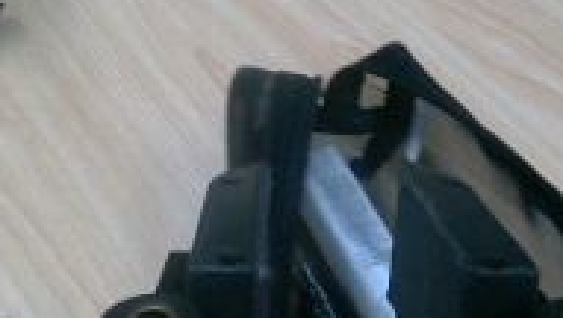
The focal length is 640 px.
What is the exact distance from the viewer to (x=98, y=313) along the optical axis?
21.2 centimetres

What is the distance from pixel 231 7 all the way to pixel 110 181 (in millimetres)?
113

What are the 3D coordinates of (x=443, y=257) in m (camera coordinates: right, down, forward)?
(0.021, 0.013, 0.081)

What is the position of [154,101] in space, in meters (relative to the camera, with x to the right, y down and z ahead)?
(-0.054, -0.024, 0.272)

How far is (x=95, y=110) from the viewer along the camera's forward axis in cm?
26.6

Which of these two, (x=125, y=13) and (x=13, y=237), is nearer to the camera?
(x=13, y=237)

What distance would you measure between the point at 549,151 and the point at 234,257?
0.23 meters

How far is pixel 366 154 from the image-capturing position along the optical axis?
227 millimetres

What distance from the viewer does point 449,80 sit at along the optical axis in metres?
0.30

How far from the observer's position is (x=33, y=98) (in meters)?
0.27

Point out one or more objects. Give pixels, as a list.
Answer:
- pencil case (340,281)
- white stick (361,248)

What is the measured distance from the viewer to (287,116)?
0.614 feet

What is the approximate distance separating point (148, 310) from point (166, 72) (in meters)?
0.22

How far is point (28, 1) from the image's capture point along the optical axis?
0.30 m

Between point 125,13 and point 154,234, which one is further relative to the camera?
point 125,13

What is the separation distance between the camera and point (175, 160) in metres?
0.25

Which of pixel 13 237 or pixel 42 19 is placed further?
pixel 42 19
